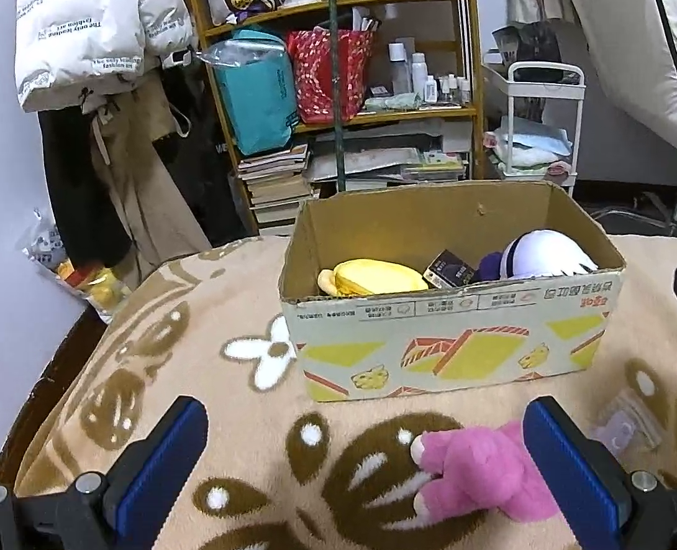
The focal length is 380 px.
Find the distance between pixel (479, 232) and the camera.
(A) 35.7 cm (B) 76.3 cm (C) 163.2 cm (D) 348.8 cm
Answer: (A) 35.7 cm
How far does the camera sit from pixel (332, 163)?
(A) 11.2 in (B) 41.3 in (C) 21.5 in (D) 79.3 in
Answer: (B) 41.3 in
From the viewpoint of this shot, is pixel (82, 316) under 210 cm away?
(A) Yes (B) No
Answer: (A) Yes
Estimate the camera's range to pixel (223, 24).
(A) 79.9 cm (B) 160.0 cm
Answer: (A) 79.9 cm
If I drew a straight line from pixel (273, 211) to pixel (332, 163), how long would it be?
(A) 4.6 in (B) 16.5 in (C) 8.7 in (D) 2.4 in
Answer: (C) 8.7 in
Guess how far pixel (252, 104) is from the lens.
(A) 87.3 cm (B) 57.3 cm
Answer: (A) 87.3 cm
